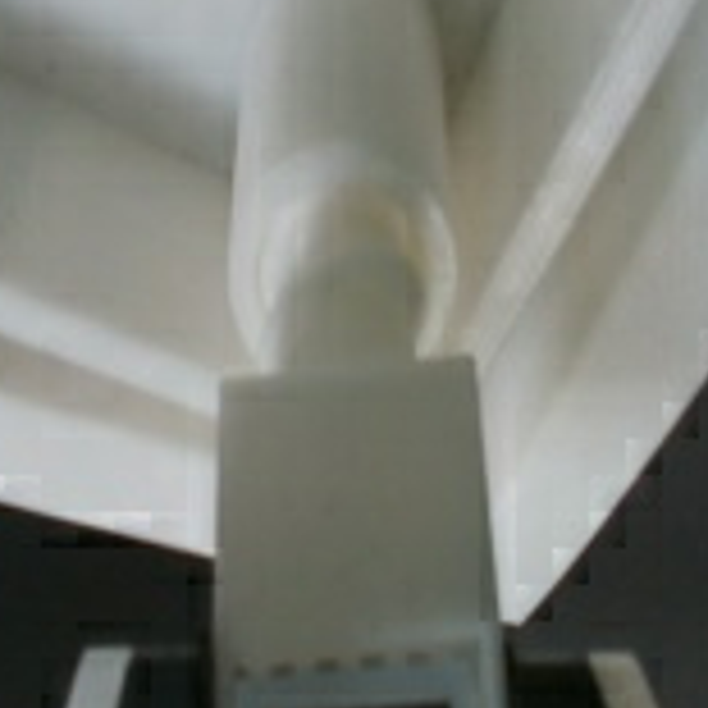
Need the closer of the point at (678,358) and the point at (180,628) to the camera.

Looking at the point at (678,358) and the point at (180,628), what sits nearer the lens is the point at (678,358).

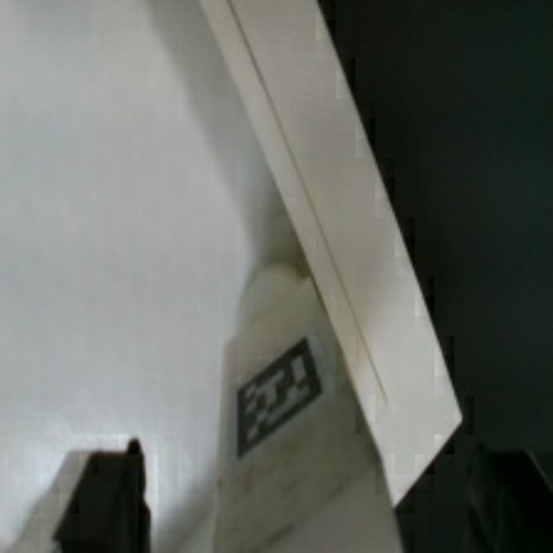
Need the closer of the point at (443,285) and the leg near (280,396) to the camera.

Looking at the point at (443,285) and the leg near (280,396), what sits nearer the lens is the leg near (280,396).

